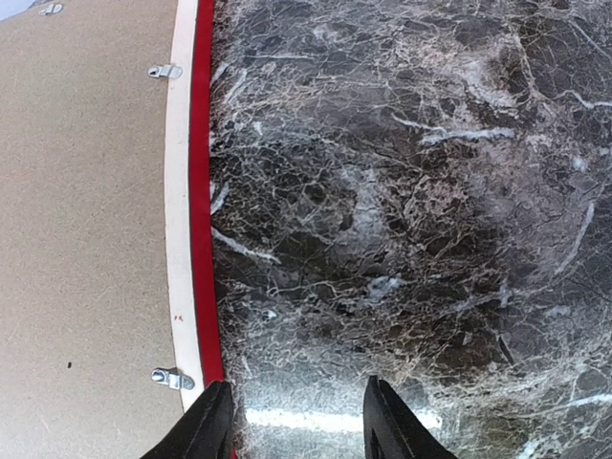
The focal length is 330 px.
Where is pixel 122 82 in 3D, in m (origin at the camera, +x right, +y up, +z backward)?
(-0.111, 0.093, -0.174)

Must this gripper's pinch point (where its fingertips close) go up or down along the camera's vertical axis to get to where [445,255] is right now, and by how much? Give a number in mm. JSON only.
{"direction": "up", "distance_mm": 40}

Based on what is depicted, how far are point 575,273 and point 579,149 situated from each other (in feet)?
0.201

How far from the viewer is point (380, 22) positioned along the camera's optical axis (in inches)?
5.92

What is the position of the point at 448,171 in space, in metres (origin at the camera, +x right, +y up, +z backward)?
(0.069, 0.027, -0.137)

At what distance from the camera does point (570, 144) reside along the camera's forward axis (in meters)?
0.119

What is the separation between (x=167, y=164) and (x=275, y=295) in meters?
0.091

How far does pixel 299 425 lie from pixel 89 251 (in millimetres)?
153

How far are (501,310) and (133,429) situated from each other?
0.713 ft

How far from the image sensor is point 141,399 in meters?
0.160

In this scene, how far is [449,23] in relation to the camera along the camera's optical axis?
0.139m

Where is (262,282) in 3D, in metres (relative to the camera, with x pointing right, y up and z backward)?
(-0.017, -0.026, -0.159)

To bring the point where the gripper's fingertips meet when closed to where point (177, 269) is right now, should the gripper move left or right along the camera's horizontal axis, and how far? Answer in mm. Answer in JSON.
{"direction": "left", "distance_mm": 63}

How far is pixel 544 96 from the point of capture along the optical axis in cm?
12.4

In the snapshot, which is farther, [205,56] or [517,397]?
[205,56]

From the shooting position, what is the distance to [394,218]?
0.143m

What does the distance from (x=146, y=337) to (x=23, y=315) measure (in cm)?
11.0

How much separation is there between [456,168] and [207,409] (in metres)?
0.136

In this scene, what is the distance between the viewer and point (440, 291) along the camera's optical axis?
0.135 meters

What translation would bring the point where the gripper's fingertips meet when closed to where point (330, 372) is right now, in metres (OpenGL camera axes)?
(0.015, -0.016, -0.052)

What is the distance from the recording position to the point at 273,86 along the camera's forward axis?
16.5cm

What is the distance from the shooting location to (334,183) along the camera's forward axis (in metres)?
0.152

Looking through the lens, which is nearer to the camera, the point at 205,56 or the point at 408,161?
the point at 408,161

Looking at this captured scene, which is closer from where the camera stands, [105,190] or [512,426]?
[512,426]

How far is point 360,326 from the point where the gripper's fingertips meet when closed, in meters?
0.058
